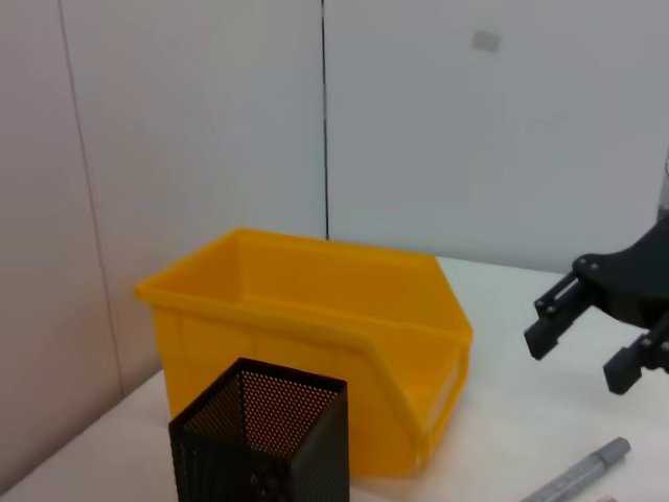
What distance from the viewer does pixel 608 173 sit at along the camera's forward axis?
732mm

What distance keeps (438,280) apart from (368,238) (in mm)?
373

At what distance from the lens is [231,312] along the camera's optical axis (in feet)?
1.40

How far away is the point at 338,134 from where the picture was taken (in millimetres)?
833

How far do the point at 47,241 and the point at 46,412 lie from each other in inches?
5.14

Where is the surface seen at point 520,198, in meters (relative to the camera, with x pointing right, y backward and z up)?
(0.234, -0.777, 0.067)

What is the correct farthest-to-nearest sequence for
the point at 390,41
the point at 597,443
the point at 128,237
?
the point at 390,41
the point at 128,237
the point at 597,443

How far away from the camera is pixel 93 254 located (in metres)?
0.50

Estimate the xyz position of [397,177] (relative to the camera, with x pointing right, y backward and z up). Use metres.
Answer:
(0.091, -0.824, 0.098)

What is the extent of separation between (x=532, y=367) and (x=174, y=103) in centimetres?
39.7

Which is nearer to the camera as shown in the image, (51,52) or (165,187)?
(51,52)

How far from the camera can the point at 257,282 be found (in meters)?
0.57

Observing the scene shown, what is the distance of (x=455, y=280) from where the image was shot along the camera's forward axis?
2.478ft

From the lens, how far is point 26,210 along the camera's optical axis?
0.44 m

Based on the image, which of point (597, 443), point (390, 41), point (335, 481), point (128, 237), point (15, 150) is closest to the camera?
point (335, 481)

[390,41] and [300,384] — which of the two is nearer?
[300,384]

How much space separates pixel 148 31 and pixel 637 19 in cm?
49.3

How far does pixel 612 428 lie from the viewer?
495 millimetres

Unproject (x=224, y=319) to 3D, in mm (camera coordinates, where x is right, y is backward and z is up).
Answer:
(-70, -435, -45)

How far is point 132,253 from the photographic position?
53.8 cm

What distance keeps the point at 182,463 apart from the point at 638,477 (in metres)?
0.32

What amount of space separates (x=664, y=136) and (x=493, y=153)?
180 mm
